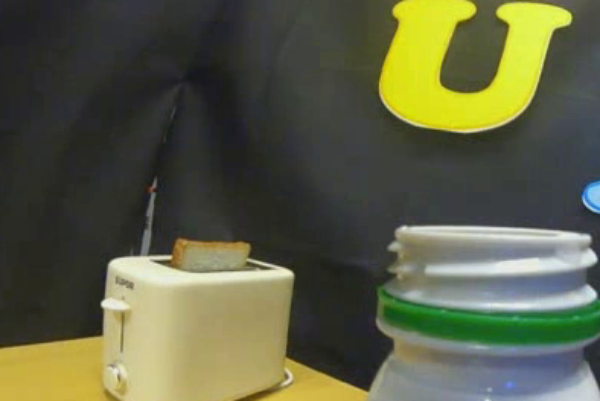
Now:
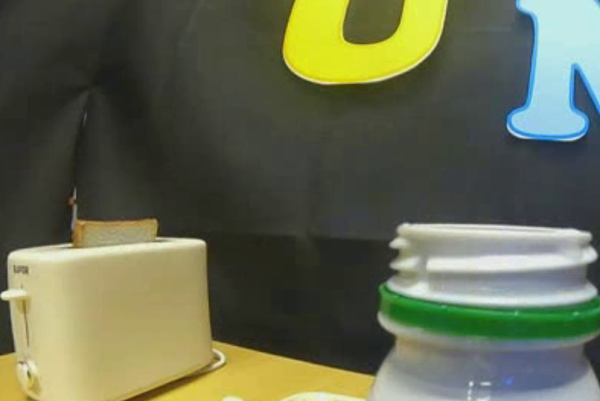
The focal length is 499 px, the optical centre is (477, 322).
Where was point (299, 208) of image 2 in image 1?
[379, 244]
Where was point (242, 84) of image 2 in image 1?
[335, 110]
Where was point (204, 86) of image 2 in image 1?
[300, 105]
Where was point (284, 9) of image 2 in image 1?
[384, 40]
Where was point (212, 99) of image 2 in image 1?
[306, 121]
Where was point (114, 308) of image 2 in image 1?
[205, 326]
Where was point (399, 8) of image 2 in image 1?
[497, 59]
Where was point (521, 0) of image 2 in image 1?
out of view
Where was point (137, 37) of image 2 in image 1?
[235, 39]
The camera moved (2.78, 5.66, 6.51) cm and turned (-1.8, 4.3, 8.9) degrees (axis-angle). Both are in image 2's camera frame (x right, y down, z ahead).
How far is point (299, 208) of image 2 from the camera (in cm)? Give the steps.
In image 1: (379, 244)
Lens distortion: too large to triangulate
Estimated depth ~ 68.2 cm
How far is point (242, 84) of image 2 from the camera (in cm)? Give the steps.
In image 1: (335, 110)
Lens distortion: too large to triangulate
Estimated depth ~ 67.7 cm
